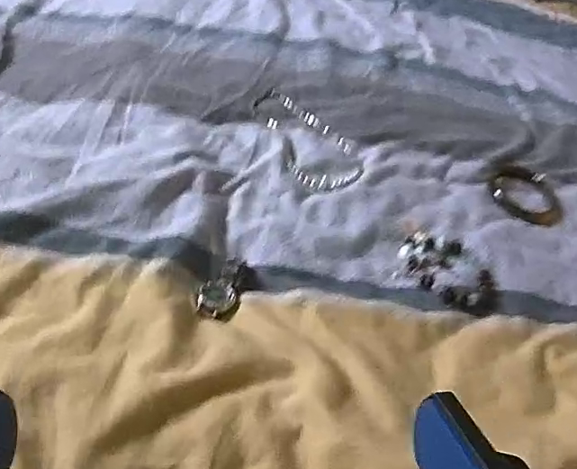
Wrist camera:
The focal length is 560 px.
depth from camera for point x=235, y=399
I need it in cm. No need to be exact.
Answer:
28
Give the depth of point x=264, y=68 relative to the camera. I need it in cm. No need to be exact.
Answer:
61
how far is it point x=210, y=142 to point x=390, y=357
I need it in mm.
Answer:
245
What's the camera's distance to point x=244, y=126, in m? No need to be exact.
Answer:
0.50
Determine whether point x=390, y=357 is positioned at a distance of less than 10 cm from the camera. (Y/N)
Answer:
N
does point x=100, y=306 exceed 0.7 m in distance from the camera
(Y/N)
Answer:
N
